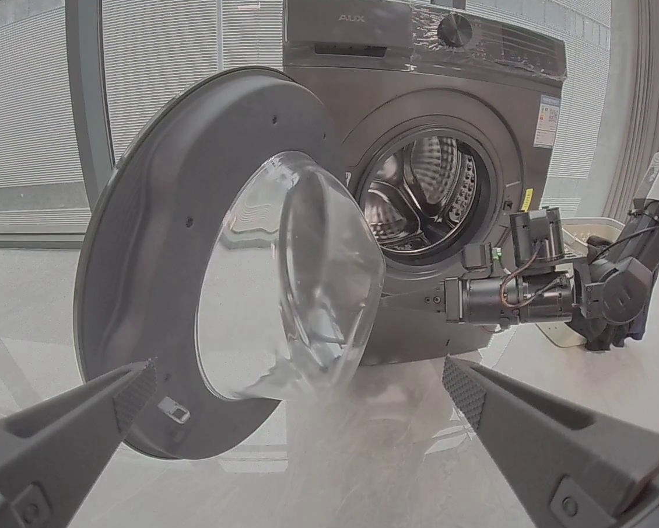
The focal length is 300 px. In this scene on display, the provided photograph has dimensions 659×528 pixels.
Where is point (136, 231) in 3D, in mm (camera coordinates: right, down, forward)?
(-122, -18, 169)

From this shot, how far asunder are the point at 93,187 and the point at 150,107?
413mm

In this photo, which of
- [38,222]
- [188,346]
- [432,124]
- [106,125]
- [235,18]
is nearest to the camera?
[188,346]

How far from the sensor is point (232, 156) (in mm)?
211

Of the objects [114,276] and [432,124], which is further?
[432,124]

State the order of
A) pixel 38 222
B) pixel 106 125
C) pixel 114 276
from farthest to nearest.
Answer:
pixel 38 222 > pixel 106 125 > pixel 114 276

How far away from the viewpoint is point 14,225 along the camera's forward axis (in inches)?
43.97

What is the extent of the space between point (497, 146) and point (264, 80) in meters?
0.515

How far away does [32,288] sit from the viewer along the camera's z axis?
899 mm

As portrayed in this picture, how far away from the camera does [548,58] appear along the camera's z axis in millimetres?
449

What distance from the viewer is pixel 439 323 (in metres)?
0.770

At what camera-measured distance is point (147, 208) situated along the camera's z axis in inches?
6.65

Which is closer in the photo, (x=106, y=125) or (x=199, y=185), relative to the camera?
(x=199, y=185)

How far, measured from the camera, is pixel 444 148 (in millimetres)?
710

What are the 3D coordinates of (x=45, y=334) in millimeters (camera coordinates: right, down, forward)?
(-901, 273, 733)

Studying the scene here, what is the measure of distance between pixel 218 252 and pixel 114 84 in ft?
4.164

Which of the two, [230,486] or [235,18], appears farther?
[235,18]

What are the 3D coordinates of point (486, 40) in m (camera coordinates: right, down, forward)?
(0.296, -0.382, 0.423)

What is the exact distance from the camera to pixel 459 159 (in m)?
0.653

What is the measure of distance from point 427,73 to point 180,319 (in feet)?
1.695

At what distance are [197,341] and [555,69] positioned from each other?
755 mm

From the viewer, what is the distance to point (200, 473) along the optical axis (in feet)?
1.749

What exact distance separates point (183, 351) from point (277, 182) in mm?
165
